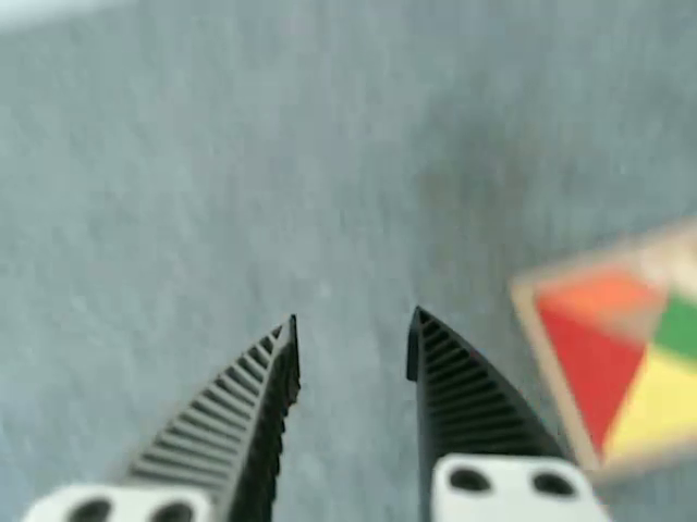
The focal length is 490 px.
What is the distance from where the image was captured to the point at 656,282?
29.5 centimetres

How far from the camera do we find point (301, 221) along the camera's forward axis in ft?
1.007

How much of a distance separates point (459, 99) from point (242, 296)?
184 millimetres

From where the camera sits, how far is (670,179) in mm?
311

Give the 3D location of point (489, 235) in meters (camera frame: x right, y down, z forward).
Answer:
(0.092, -0.013, 0.300)

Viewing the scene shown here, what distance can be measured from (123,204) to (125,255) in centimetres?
3.1

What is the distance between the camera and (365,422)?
0.941 feet

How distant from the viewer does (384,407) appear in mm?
287

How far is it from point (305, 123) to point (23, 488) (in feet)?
0.922

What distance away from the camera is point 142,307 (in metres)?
0.301

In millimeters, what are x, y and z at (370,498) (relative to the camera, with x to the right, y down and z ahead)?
(19, 138, 284)

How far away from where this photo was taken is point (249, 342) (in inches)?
11.68

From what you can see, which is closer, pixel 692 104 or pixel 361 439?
pixel 361 439

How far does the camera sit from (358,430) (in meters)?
0.287

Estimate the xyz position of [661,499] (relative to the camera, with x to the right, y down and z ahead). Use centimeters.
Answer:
(18.7, 14.1, 28.4)

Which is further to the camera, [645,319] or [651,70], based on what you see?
[651,70]

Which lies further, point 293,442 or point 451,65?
point 451,65

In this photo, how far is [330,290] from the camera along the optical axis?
0.980 feet

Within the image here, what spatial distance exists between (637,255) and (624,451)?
11.4cm

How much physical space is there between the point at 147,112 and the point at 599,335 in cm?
30.3

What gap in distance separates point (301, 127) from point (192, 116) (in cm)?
6.8
